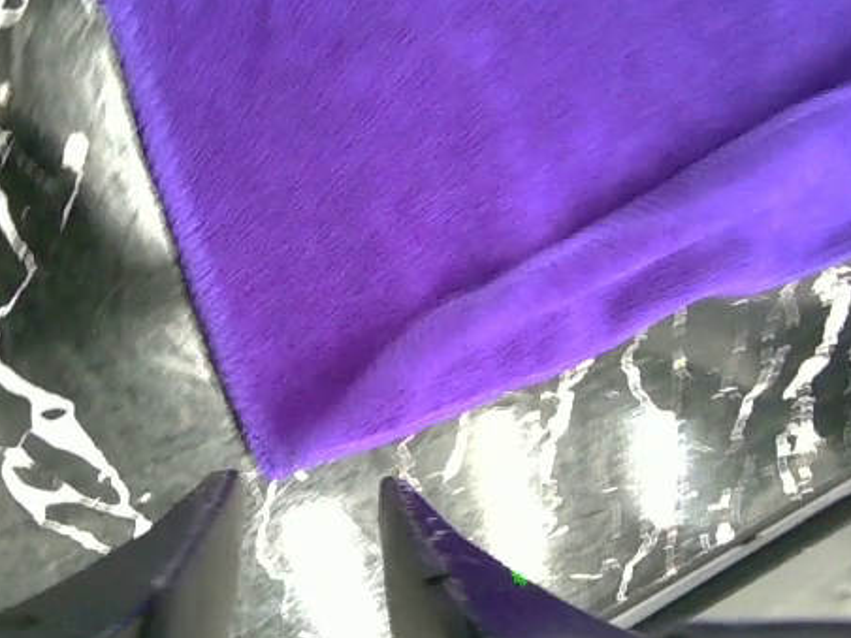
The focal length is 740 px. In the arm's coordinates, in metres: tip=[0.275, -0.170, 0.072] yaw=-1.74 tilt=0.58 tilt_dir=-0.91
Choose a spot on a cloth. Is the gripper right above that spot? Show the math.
Cloth: at (449, 162)
Where the gripper would land: (221, 375)
Gap right in the picture ≈ 0.064 m
Gap up in the picture ≈ 0.054 m
Picture right, in the arm's axes = (cos(yaw), sin(yaw)) = (cos(-1.74), sin(-1.74)) = (-0.168, -0.986)
Picture up, in the arm's axes = (-sin(yaw), cos(yaw)) = (0.986, -0.168)
Move = gap right · picture right + gap up · picture up = 0.064 · (-0.168, -0.986) + 0.054 · (0.986, -0.168) = (0.042, -0.072) m
Goal = tip + move = (0.275, -0.170) + (0.042, -0.072) = (0.317, -0.242) m
Distance to move = √(0.042² + (-0.072)²) = 0.083 m
Lined up (within 0.02 m)? 0.083 ≥ 0.02, so no
